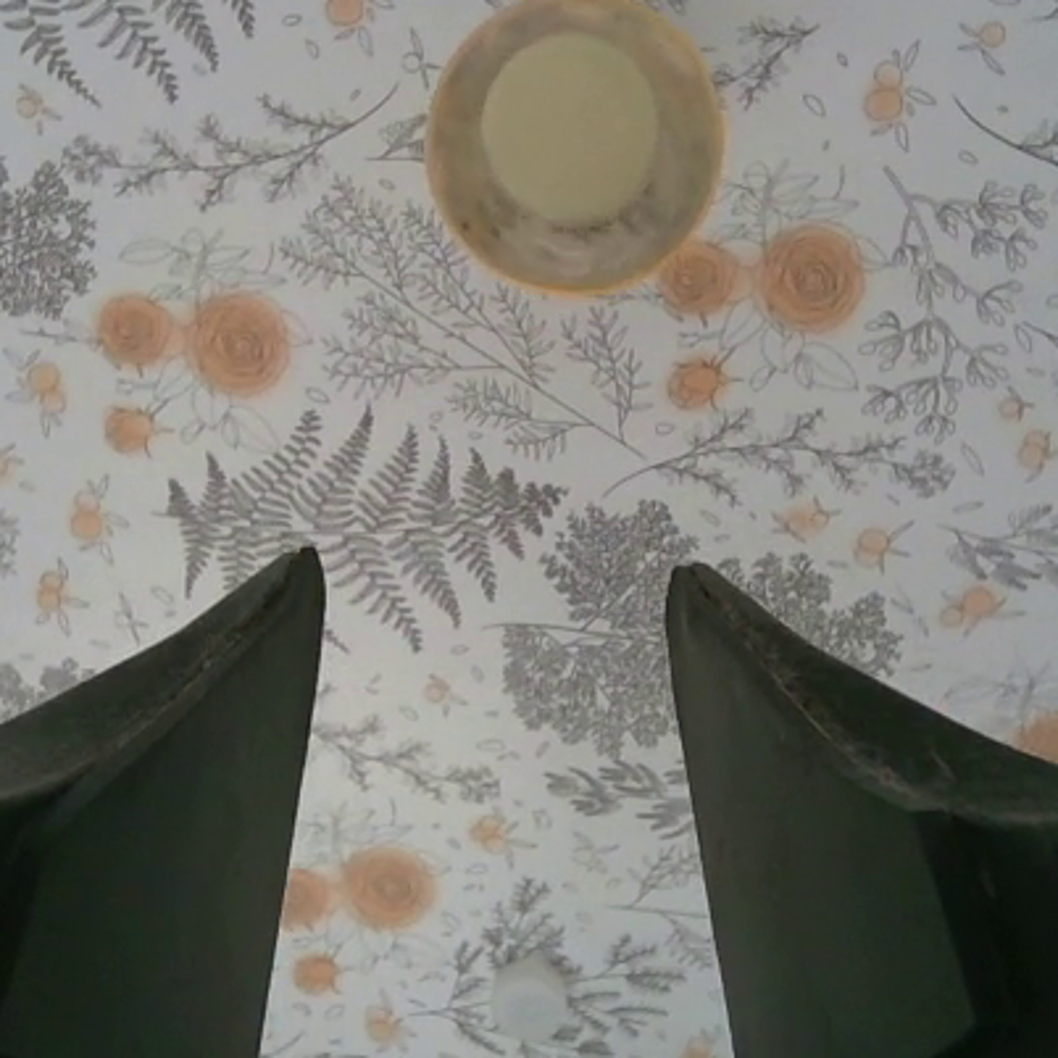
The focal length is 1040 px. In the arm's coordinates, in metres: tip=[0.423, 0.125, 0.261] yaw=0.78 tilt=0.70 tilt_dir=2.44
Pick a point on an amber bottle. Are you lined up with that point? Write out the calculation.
Amber bottle: pixel (575, 138)
Where the gripper would land, going straight down: (551, 381)
Error right in the image ≈ 0.010 m
Error up in the image ≈ 0.066 m
Image right, in the arm's axes = (cos(yaw), sin(yaw)) = (cos(0.78), sin(0.78)) = (0.711, 0.703)
Image up, in the arm's axes = (-sin(yaw), cos(yaw)) = (-0.703, 0.711)
Move = error right * image right + error up * image up = 0.010 * (0.711, 0.703) + 0.066 * (-0.703, 0.711) = (-0.039, 0.054) m
Goal = tip + move = (0.423, 0.125) + (-0.039, 0.054) = (0.384, 0.179) m
Length of the move = sqrt((-0.039)^2 + 0.054^2) = 0.067 m
Lined up (within 0.02 m)? 0.067 >= 0.02, so no
